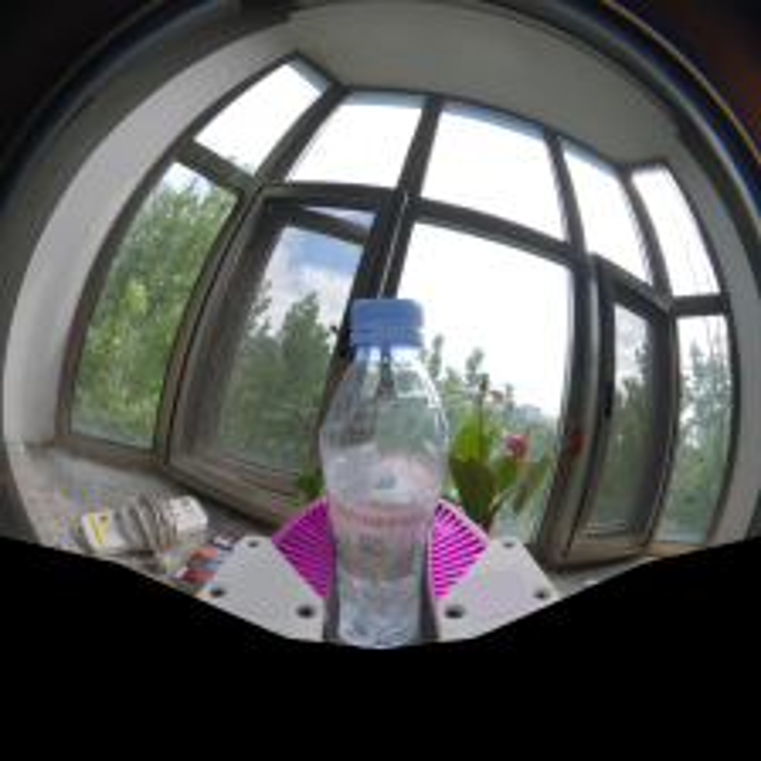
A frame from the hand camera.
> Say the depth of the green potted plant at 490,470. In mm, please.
421 mm
